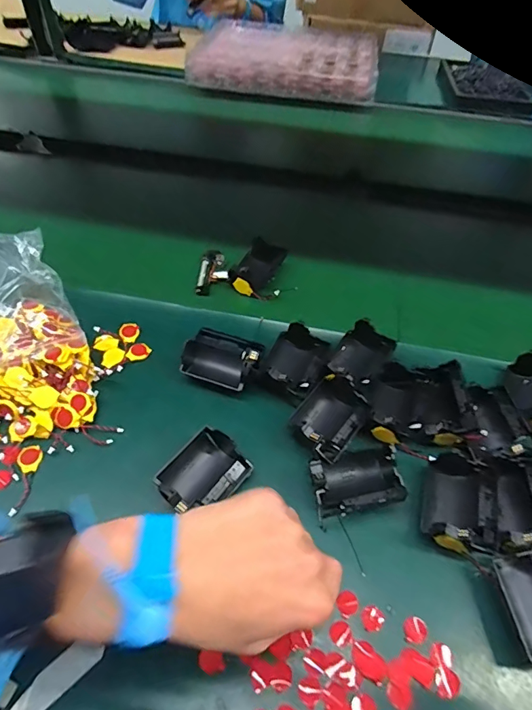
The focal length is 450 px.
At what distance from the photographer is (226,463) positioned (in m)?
0.386

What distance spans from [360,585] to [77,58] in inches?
41.71

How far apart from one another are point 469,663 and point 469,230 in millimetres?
658

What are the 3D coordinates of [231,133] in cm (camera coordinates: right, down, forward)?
(-9.3, -58.7, 119.2)

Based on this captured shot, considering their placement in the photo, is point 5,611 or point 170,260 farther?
point 170,260

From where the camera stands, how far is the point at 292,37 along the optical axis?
93.8 cm

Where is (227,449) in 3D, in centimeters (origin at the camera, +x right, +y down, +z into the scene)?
(-3.3, 8.2, 39.1)

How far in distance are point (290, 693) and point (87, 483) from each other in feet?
0.724

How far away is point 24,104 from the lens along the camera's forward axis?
3.101ft

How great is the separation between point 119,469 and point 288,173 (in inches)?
21.51

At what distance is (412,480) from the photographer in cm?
38.8

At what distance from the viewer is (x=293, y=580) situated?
0.786 feet

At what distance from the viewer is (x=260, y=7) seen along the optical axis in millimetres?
1168

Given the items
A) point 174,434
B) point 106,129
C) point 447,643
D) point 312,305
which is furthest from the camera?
point 106,129

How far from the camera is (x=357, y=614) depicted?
0.330 meters

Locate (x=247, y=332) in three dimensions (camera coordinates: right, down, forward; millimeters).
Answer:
(-20, -23, 479)

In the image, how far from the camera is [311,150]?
120.4cm

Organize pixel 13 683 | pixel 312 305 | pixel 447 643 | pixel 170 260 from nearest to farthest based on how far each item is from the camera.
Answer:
pixel 13 683 < pixel 447 643 < pixel 312 305 < pixel 170 260

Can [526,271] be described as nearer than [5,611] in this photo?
No

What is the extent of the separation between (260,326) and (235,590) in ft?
0.956

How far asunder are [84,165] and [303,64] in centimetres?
44.6

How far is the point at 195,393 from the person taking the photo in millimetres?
432

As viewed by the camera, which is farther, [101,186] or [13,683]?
[101,186]
